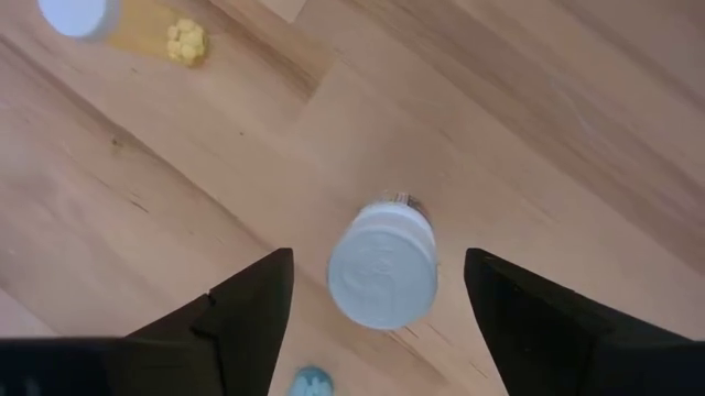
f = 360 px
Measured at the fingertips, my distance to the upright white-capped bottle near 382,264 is 0.2 in.
